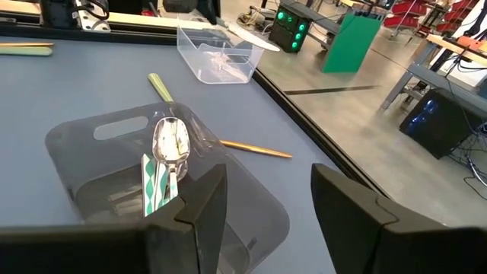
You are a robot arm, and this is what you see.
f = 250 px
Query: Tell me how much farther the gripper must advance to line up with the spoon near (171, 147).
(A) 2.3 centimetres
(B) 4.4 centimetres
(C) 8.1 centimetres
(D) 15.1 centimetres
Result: D
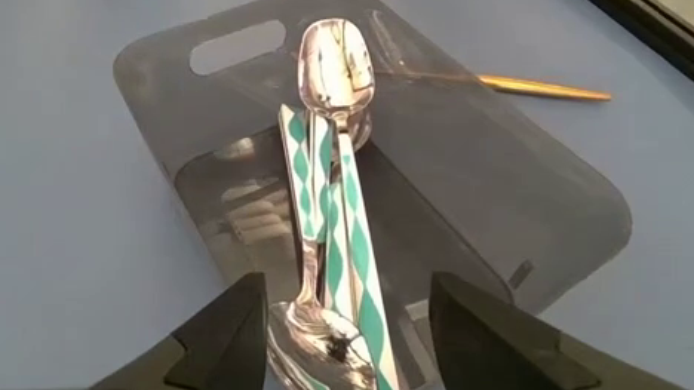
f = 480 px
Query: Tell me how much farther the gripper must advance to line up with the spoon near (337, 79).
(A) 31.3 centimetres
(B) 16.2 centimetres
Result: B
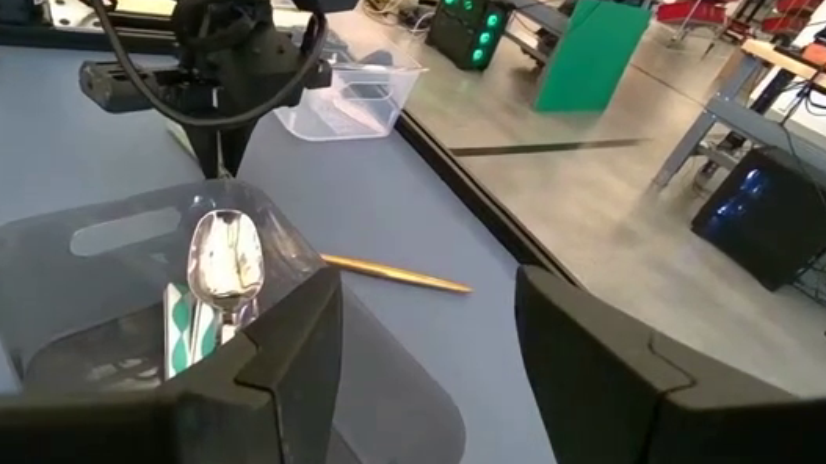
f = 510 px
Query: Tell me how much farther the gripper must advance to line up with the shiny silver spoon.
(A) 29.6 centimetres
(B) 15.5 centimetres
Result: B
